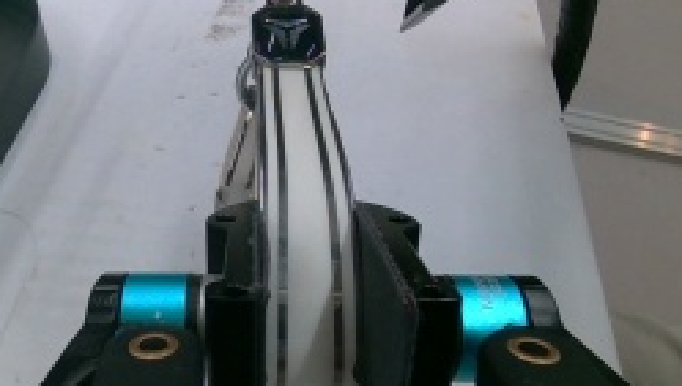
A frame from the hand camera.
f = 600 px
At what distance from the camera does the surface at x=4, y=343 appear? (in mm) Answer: 228 mm
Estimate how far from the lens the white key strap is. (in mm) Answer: 95 mm
